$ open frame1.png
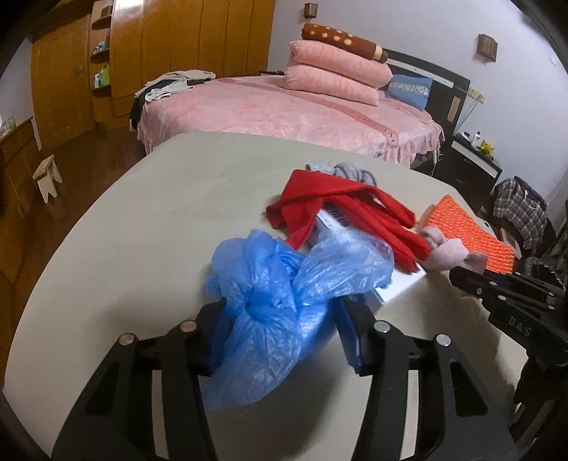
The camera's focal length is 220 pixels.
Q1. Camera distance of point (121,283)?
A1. Approximately 0.135 meters.

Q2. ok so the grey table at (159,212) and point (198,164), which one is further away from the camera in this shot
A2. Point (198,164).

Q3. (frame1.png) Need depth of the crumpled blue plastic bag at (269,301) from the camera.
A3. Approximately 0.098 meters.

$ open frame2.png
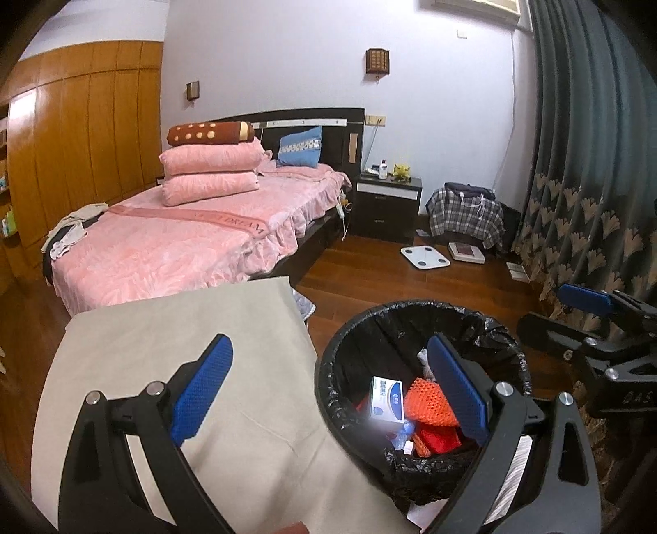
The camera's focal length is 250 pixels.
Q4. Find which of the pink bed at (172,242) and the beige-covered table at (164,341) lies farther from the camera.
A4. The pink bed.

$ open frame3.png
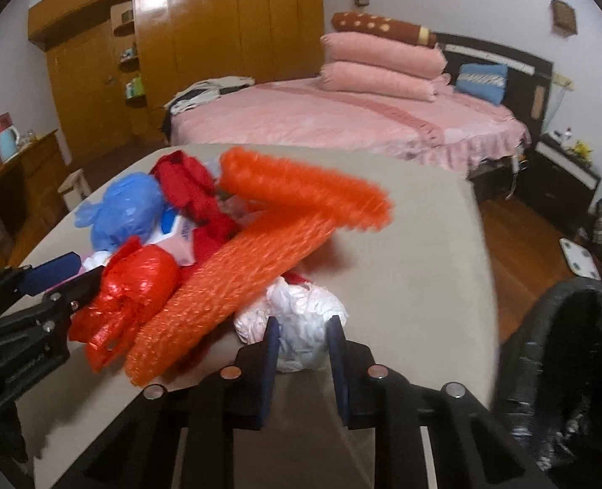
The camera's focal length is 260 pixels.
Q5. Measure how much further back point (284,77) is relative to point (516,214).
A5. Approximately 1.719 meters.

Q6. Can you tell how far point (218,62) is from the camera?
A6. Approximately 2.306 meters.

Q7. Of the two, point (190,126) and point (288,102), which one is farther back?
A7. Point (288,102).

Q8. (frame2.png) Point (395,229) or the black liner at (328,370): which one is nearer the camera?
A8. The black liner at (328,370).

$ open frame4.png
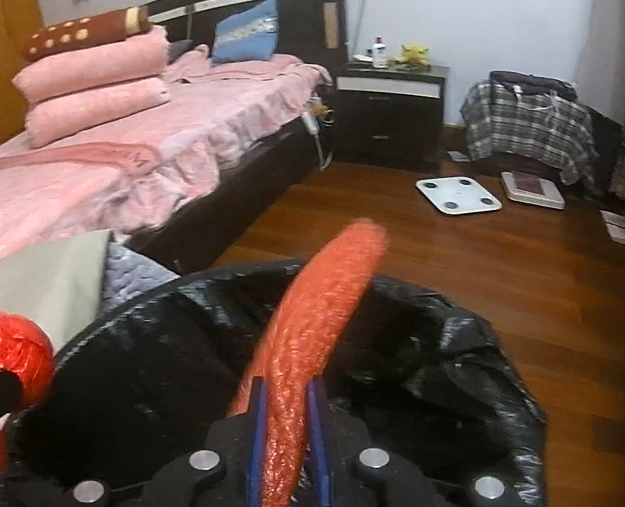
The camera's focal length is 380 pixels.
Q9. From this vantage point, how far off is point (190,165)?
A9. Approximately 1.021 meters.

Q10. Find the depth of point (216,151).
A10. Approximately 1.112 meters.

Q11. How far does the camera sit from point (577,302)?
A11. Approximately 0.946 meters.

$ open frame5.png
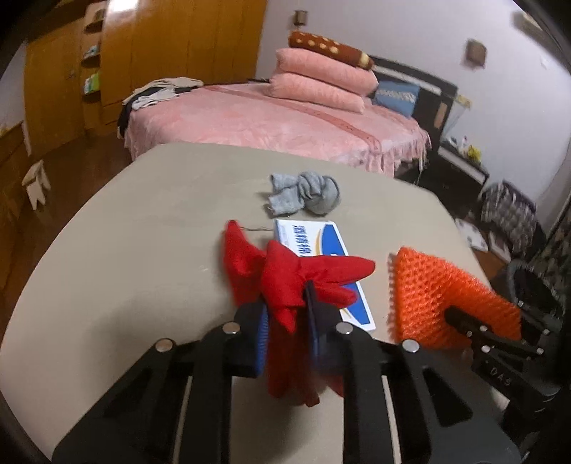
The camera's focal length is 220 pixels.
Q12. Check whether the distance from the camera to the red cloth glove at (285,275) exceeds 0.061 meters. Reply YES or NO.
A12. YES.

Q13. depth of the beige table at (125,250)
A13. Approximately 0.169 meters.

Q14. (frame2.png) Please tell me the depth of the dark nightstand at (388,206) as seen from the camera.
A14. Approximately 1.790 meters.

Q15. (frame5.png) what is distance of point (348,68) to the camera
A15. Approximately 0.973 meters.

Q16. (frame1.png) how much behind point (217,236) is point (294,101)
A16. Approximately 0.636 meters.

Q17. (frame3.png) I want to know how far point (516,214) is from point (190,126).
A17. Approximately 1.680 meters.

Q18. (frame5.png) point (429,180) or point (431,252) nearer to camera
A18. Point (431,252).

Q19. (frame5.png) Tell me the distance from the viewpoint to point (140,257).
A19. Approximately 0.167 meters.

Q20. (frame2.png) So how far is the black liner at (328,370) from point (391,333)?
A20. Approximately 0.166 meters.

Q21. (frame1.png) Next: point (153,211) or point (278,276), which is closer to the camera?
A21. Point (278,276).

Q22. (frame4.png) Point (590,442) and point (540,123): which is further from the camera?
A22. Point (540,123).

